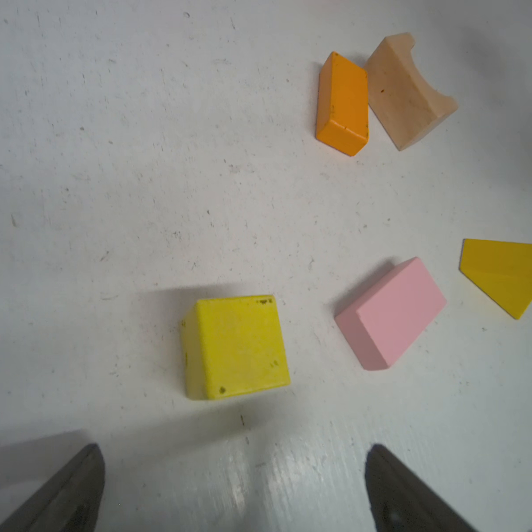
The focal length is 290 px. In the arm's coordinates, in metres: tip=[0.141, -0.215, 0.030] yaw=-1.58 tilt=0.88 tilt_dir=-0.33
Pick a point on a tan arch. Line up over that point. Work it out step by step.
Tan arch: at (409, 91)
Spot straight below the gripper: (208, 456)
Error right in the picture ≈ 0.120 m
Error up in the picture ≈ 0.193 m
Picture right, in the arm's axes = (cos(yaw), sin(yaw)) = (cos(-1.58), sin(-1.58)) = (-0.009, -1.000)
Picture up, in the arm's axes = (-sin(yaw), cos(yaw)) = (1.000, -0.009)
Move = error right × picture right + error up × picture up = 0.120 × (-0.009, -1.000) + 0.193 × (1.000, -0.009) = (0.192, -0.122) m
New position = tip + move = (0.141, -0.215) + (0.192, -0.122) = (0.333, -0.337) m
Distance to move = √(0.192² + (-0.122)²) = 0.227 m
Lined up already (within 0.02 m)? 0.227 ≥ 0.02, so no
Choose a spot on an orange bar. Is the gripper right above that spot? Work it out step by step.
Orange bar: at (342, 104)
Spot straight below the gripper: (208, 456)
Error right in the picture ≈ 0.073 m
Error up in the picture ≈ 0.173 m
Picture right, in the arm's axes = (cos(yaw), sin(yaw)) = (cos(-1.58), sin(-1.58)) = (-0.009, -1.000)
Picture up, in the arm's axes = (-sin(yaw), cos(yaw)) = (1.000, -0.009)
Move = error right × picture right + error up × picture up = 0.073 × (-0.009, -1.000) + 0.173 × (1.000, -0.009) = (0.172, -0.075) m
New position = tip + move = (0.141, -0.215) + (0.172, -0.075) = (0.313, -0.290) m
Distance to move = √(0.172² + (-0.075)²) = 0.188 m
Lined up (within 0.02 m)? 0.188 ≥ 0.02, so no
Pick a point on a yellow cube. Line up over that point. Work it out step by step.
Yellow cube: at (237, 345)
Spot straight below the gripper: (208, 456)
Error right in the picture ≈ 0.001 m
Error up in the picture ≈ 0.033 m
Picture right, in the arm's axes = (cos(yaw), sin(yaw)) = (cos(-1.58), sin(-1.58)) = (-0.009, -1.000)
Picture up, in the arm's axes = (-sin(yaw), cos(yaw)) = (1.000, -0.009)
Move = error right × picture right + error up × picture up = 0.001 × (-0.009, -1.000) + 0.033 × (1.000, -0.009) = (0.033, -0.001) m
New position = tip + move = (0.141, -0.215) + (0.033, -0.001) = (0.174, -0.216) m
Distance to move = √(0.033² + (-0.001)²) = 0.033 m
Lined up already (within 0.02 m)? 0.033 ≥ 0.02, so no
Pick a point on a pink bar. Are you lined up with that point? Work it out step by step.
Pink bar: at (390, 313)
Spot straight below the gripper: (208, 456)
Error right in the picture ≈ 0.084 m
Error up in the picture ≈ 0.056 m
Picture right, in the arm's axes = (cos(yaw), sin(yaw)) = (cos(-1.58), sin(-1.58)) = (-0.009, -1.000)
Picture up, in the arm's axes = (-sin(yaw), cos(yaw)) = (1.000, -0.009)
Move = error right × picture right + error up × picture up = 0.084 × (-0.009, -1.000) + 0.056 × (1.000, -0.009) = (0.055, -0.085) m
New position = tip + move = (0.141, -0.215) + (0.055, -0.085) = (0.196, -0.300) m
Distance to move = √(0.055² + (-0.085)²) = 0.101 m
Lined up (within 0.02 m)? 0.101 ≥ 0.02, so no
